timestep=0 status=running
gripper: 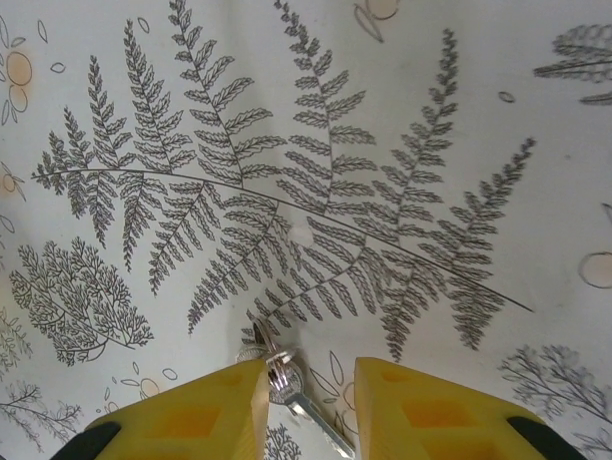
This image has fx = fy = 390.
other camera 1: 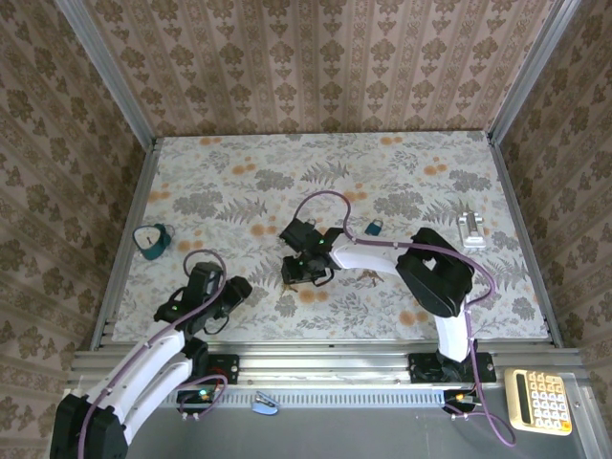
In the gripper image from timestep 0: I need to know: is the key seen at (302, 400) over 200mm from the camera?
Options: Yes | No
No
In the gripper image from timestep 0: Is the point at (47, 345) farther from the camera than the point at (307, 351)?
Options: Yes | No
Yes
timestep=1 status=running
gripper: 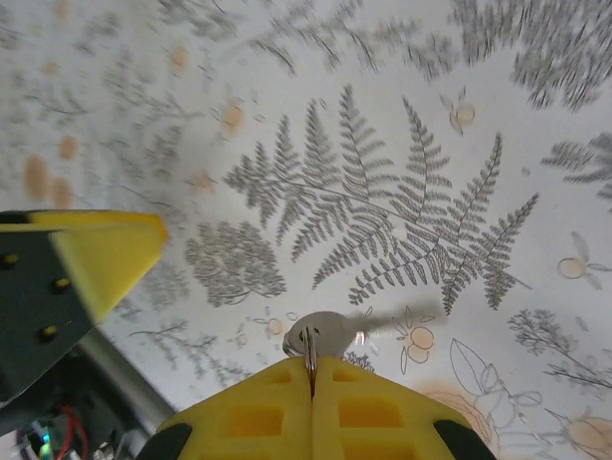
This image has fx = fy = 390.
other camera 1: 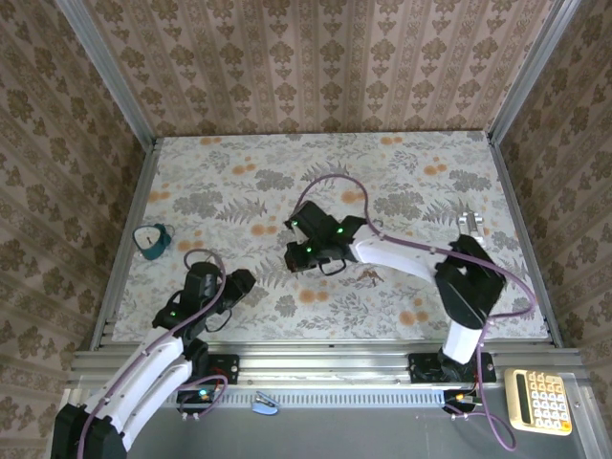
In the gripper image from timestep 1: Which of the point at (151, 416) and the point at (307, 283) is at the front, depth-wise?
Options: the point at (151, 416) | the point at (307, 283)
the point at (307, 283)
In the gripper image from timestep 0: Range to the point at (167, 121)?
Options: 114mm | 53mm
114mm
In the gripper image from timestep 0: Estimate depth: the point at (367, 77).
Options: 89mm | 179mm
89mm
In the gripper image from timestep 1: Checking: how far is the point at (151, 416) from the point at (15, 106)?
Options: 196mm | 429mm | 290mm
290mm
